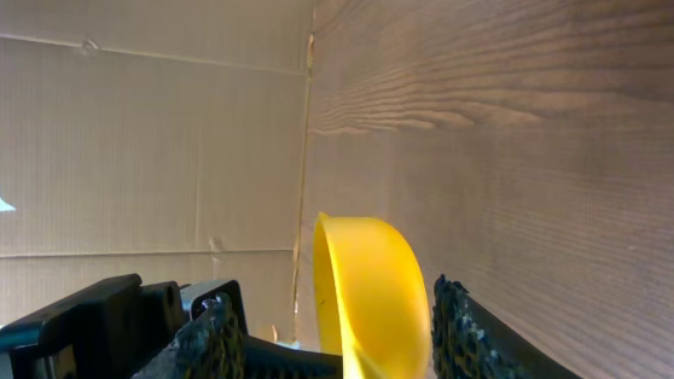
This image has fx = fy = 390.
1. How distant is the spot at pixel (54, 263) from the brown cardboard panel at (120, 152)? Answer in a sentence.
The Euclidean distance from the brown cardboard panel at (120, 152) to the spot at pixel (54, 263) measures 0.234 meters.
2. how far away is the spot at pixel (202, 375) from the spot at pixel (483, 240)
Answer in a sentence.
Between the spot at pixel (483, 240) and the spot at pixel (202, 375), the distance is 0.321 meters.
3. Tell me how far it is between the spot at pixel (313, 194) and the spot at pixel (324, 196). Answer in a sentence.
Going straight from the spot at pixel (313, 194) to the spot at pixel (324, 196) covers 0.062 meters.
4. Which is nearest the camera out of the spot at pixel (54, 263) and the spot at pixel (483, 240)? Answer in a sentence.
For the spot at pixel (54, 263) versus the spot at pixel (483, 240), closer to the camera is the spot at pixel (483, 240).
5. Which is further into the scene, the spot at pixel (313, 194) or the spot at pixel (202, 375)? Answer in a sentence.
Measured from the camera, the farther of the spot at pixel (313, 194) and the spot at pixel (202, 375) is the spot at pixel (313, 194).
6. Measure how much further back the spot at pixel (324, 196) is relative to the spot at pixel (570, 151). Answer in a sentence.
The front-to-back separation from the spot at pixel (570, 151) back to the spot at pixel (324, 196) is 0.445 meters.
